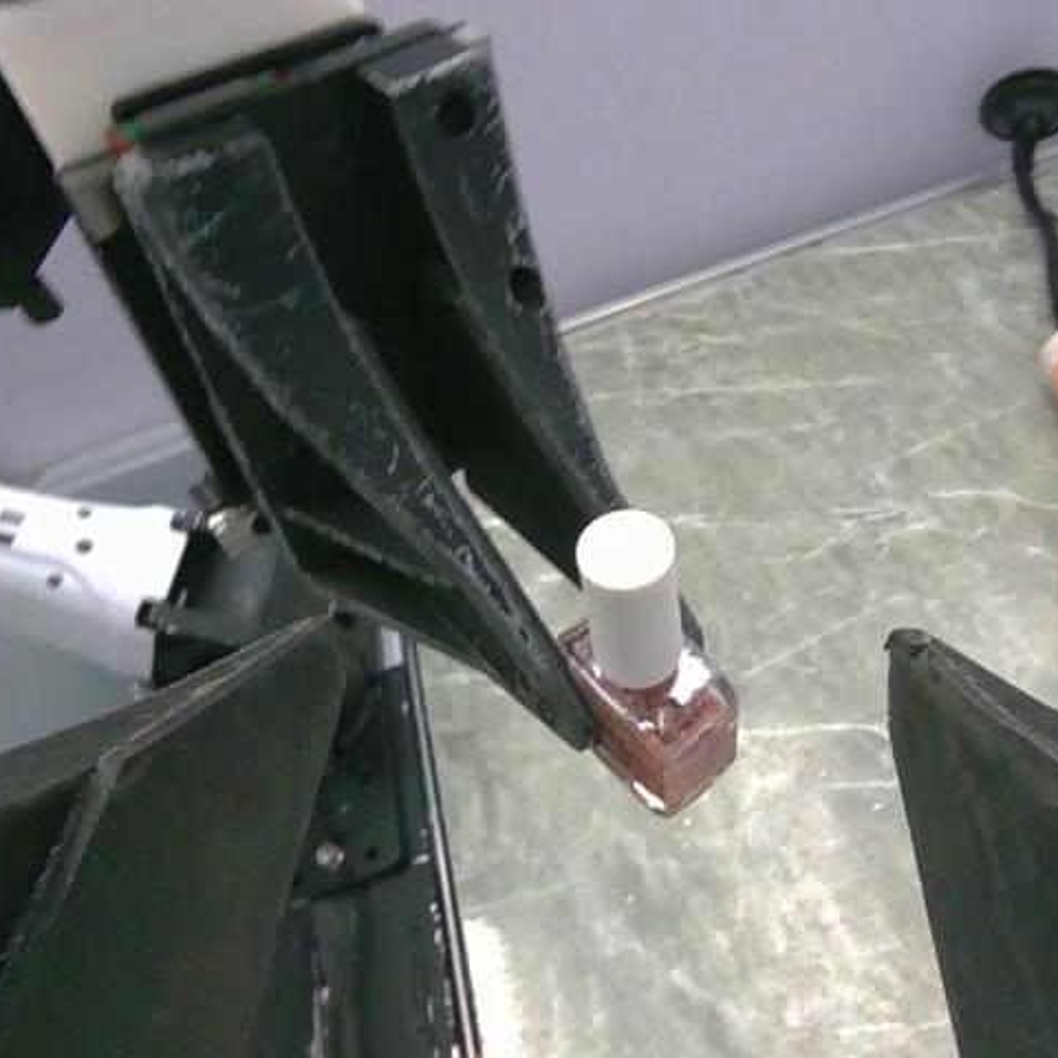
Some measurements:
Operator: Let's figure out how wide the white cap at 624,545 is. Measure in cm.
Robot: 1.5 centimetres, roughly.
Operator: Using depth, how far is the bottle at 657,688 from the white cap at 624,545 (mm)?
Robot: Estimated: 33 millimetres.
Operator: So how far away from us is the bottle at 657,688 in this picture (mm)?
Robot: Close to 172 millimetres.
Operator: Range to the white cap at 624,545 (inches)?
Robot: Roughly 6.0 inches from the viewpoint.
